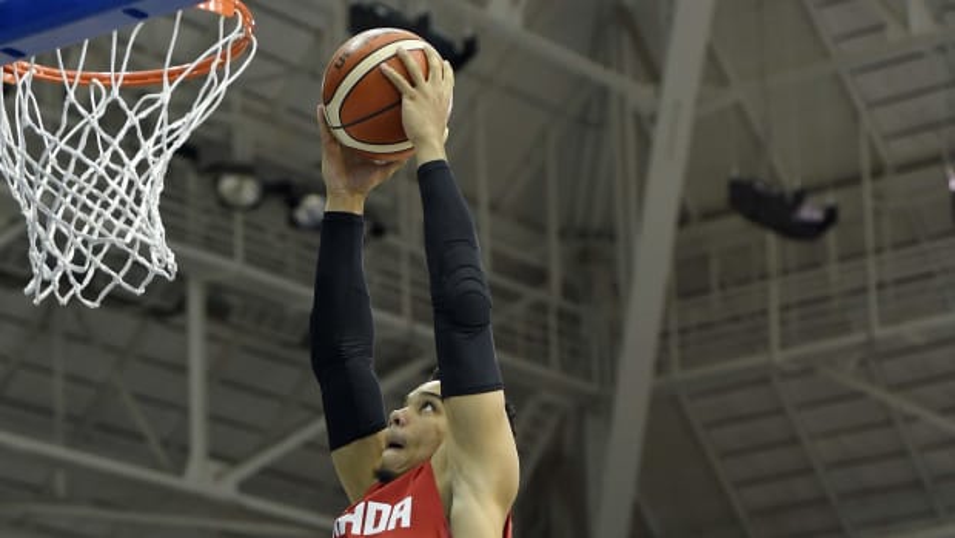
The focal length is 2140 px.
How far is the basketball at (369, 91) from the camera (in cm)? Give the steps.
Edge pixels: (380, 27), (380, 160)
True size ≈ 32.4 cm
Apparent size = 160 - 27 = 133 px
Distance = focal length * true size / apparent size = 2140 * 32.4 / 133 = 521.3 cm
